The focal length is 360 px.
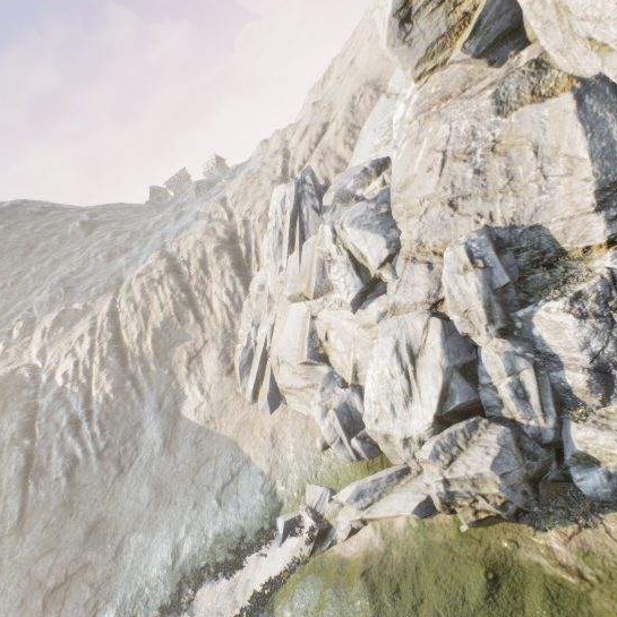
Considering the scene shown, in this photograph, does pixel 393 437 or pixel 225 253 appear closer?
pixel 393 437

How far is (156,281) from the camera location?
42.4 m

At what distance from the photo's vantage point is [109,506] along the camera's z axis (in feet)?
83.3

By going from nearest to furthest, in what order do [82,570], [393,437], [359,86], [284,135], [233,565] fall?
[393,437], [233,565], [82,570], [359,86], [284,135]

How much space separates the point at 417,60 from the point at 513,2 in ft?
14.7

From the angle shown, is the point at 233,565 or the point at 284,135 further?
the point at 284,135

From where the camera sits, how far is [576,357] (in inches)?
495

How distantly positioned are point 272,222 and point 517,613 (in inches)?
1015

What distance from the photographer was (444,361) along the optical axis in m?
14.9

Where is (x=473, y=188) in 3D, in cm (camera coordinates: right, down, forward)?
(680, -493, 1581)

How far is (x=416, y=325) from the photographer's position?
17.0 m

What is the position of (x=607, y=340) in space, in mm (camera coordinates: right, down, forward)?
(9442, 1050, 12063)

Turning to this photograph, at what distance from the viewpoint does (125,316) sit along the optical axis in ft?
133

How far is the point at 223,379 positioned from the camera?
29.5 m

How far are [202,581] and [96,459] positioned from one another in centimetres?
1607

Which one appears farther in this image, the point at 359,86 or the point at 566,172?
the point at 359,86

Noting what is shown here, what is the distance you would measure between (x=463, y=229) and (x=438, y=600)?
13549 millimetres

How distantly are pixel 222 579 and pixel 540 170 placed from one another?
2314 centimetres

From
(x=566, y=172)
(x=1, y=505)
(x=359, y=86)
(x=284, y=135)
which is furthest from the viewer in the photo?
(x=284, y=135)

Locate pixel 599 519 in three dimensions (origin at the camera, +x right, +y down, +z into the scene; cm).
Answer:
(853, 623, 1086)

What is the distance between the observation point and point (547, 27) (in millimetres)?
13470

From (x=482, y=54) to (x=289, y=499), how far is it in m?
22.5

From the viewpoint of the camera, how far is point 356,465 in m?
18.3
